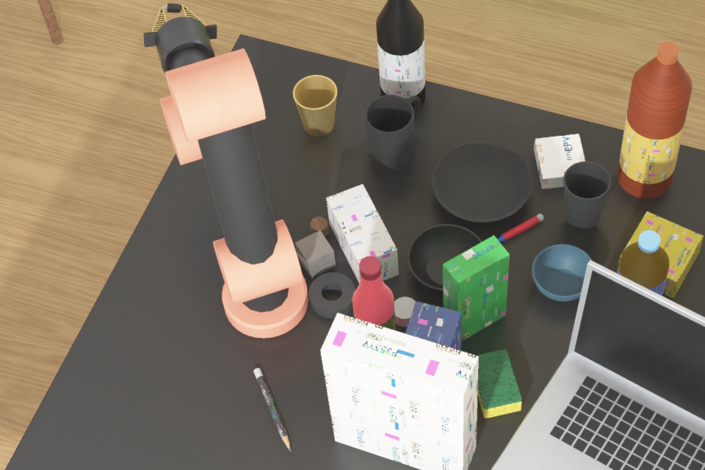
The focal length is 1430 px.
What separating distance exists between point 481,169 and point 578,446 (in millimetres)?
514

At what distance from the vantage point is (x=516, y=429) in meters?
2.083

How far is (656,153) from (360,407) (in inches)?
24.58

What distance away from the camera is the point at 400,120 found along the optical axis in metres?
2.351

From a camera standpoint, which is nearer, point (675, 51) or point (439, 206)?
point (675, 51)

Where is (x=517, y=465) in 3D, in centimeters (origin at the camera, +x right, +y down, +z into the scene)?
(23.5, 32.8, 204.0)

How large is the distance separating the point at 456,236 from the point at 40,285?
117.2 cm

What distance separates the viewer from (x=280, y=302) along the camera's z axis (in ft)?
7.135

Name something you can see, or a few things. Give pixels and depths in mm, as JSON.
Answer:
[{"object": "marker", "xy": [521, 228], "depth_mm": 2262}, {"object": "bowl", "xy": [560, 272], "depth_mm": 2222}]

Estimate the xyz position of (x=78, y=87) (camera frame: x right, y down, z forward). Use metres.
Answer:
(-0.643, -0.346, 3.367)

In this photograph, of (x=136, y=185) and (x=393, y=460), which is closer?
(x=393, y=460)

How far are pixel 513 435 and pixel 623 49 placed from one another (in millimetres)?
1508

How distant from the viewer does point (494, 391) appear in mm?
2080

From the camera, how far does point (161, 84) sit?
3358mm

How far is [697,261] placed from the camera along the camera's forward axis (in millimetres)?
2222

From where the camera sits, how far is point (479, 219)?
2.271 m

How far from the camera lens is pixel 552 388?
6.900 ft
